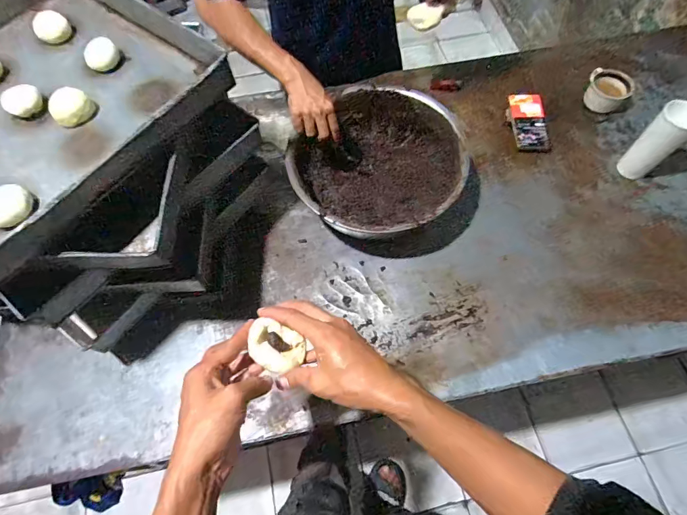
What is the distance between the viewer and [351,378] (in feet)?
1.303

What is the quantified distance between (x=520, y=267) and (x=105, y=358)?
84.0 cm

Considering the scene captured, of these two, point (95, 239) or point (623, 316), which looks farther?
point (623, 316)

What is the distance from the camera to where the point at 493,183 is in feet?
2.991

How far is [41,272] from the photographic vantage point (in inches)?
22.75

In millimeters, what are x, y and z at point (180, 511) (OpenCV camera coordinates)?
(-131, 204, 316)

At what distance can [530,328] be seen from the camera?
0.763 metres

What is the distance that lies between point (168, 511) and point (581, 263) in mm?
839

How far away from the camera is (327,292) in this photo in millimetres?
788

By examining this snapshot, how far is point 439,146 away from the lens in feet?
2.788

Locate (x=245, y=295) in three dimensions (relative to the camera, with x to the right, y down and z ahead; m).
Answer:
(-0.197, 0.077, 0.789)

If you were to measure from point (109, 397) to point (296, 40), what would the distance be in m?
0.877

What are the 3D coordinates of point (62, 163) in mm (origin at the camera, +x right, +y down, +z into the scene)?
(-404, -135, 567)

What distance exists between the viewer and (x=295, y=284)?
79.3 cm

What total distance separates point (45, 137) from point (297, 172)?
0.402 meters

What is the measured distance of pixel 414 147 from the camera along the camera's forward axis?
0.874 meters

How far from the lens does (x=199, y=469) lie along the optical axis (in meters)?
0.329

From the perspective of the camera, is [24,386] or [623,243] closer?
[24,386]

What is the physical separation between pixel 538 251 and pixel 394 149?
38.2 cm

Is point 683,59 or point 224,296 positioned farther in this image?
point 683,59

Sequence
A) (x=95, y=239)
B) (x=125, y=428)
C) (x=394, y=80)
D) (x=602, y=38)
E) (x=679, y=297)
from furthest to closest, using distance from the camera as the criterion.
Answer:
(x=602, y=38) → (x=394, y=80) → (x=679, y=297) → (x=125, y=428) → (x=95, y=239)

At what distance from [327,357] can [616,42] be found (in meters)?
1.739

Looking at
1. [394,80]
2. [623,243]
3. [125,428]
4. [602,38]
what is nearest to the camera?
[125,428]
